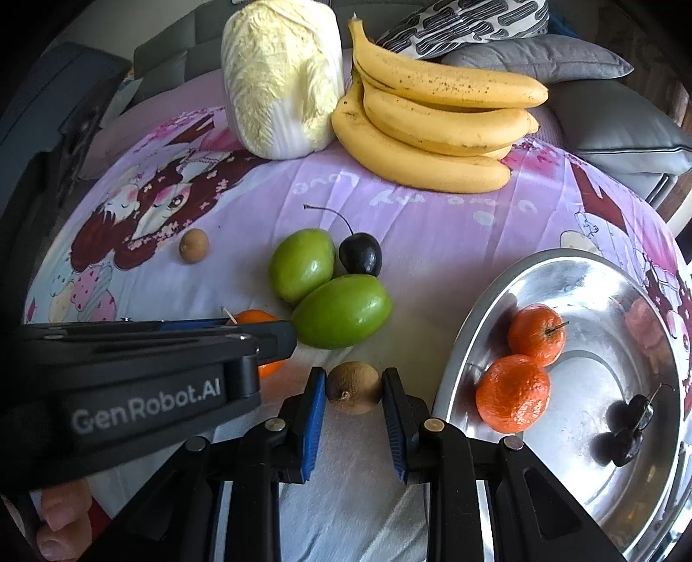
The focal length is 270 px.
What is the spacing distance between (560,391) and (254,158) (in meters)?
0.342

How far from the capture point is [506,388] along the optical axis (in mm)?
103

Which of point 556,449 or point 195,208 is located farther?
point 195,208

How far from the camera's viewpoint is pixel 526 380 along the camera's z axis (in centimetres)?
10.1

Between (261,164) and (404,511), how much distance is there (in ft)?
1.023

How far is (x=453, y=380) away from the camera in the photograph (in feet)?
0.354

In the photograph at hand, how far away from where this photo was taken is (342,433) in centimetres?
12.7

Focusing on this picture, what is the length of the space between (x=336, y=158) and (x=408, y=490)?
262 mm

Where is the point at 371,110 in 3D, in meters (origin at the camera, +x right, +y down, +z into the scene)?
(0.017, -0.156, 0.171)

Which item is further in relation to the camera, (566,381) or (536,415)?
(566,381)

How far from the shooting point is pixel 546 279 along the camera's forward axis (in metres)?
0.134

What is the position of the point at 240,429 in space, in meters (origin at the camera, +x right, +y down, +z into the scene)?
(-0.063, 0.071, 0.130)

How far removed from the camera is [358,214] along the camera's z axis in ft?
0.630

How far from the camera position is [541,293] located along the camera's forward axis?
0.138 m

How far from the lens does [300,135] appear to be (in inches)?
7.78

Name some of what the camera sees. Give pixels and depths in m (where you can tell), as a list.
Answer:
- napa cabbage (280,78)
- small brown longan (354,388): 0.109 m
- steel plate (606,311)
- dark cherry (360,255): 0.153 m

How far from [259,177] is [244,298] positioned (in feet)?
0.437

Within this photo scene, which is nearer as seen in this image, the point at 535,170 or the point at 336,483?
the point at 336,483
